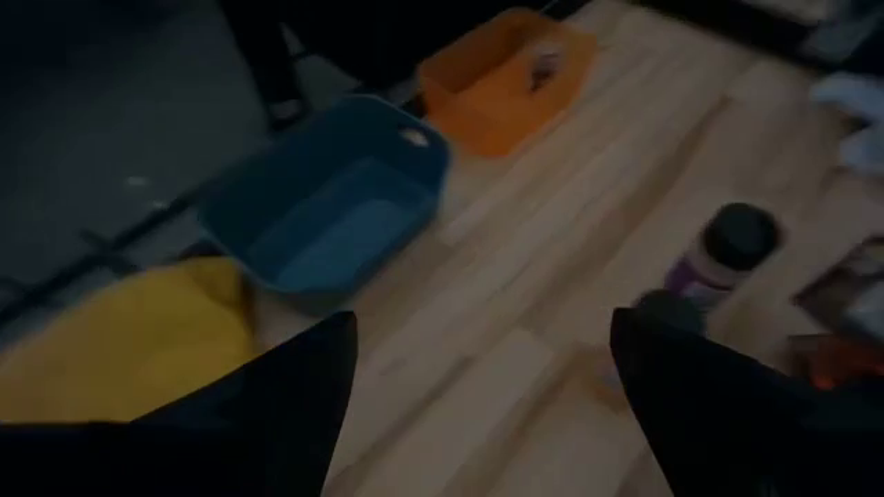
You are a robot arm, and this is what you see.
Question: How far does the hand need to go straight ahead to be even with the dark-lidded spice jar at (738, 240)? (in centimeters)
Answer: about 19.2 cm

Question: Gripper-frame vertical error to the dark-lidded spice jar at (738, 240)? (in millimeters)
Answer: 40 mm down

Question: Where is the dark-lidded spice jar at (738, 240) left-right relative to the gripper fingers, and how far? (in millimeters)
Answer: 189 mm right

